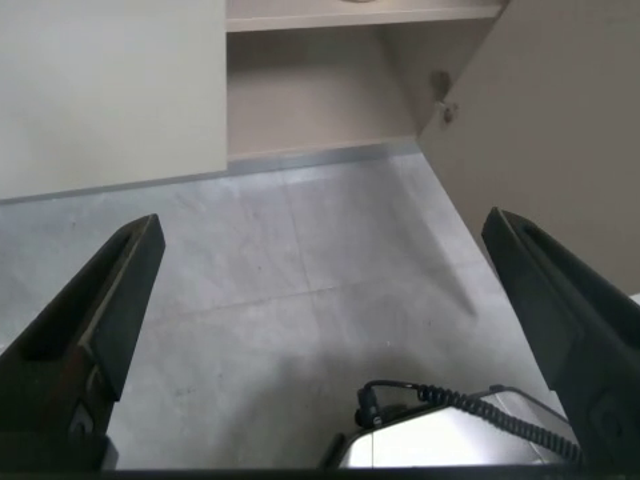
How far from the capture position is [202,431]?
0.691 metres

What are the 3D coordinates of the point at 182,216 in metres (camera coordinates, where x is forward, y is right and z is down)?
(0.823, -0.265, -0.046)

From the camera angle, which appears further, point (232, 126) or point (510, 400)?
point (232, 126)

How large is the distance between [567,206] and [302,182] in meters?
0.486

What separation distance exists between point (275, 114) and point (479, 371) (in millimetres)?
607

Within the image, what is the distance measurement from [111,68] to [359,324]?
57.2cm

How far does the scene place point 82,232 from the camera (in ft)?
2.508

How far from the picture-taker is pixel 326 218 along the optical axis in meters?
0.887

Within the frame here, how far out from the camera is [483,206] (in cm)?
73.6

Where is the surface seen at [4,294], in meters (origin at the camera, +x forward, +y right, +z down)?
(0.689, -0.525, 0.090)

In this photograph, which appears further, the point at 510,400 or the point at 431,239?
the point at 431,239

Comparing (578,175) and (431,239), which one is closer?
(578,175)

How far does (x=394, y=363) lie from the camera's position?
2.617 ft

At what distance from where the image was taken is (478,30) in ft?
2.123

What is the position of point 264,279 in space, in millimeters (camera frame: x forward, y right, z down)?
(810, -104, 72)

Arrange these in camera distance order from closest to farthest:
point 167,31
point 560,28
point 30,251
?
point 167,31 → point 560,28 → point 30,251

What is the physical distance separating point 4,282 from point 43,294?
0.066 meters

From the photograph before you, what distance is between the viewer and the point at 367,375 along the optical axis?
2.548ft

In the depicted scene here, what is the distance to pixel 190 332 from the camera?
0.744 meters

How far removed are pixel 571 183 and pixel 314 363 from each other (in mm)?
482

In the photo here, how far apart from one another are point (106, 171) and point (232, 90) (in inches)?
10.83

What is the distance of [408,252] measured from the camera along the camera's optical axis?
0.889m

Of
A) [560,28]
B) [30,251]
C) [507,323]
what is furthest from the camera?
[507,323]
